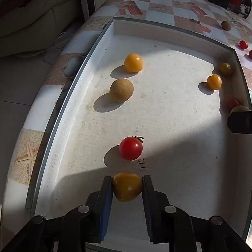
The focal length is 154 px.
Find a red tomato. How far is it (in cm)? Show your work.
Position in the image: (130, 148)
Edges: (130, 161), (131, 136)
Span in pixels = sqrt((131 - 130)**2 + (161 - 136)**2) = 25 px
True span ~ 2.3 cm
Depth = focal length * true span / span in pixels = 154 * 2.3 / 25 = 14.2 cm
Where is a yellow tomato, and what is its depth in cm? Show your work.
Position in the image: (127, 186)
Edges: (125, 172), (129, 201)
Span in pixels = sqrt((129 - 125)**2 + (201 - 172)**2) = 29 px
True span ~ 2.2 cm
Depth = focal length * true span / span in pixels = 154 * 2.2 / 29 = 11.7 cm
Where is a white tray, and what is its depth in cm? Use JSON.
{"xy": [81, 75], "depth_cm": 15.5}
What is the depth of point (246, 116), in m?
0.10
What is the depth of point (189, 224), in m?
0.06
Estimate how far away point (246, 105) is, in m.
0.15
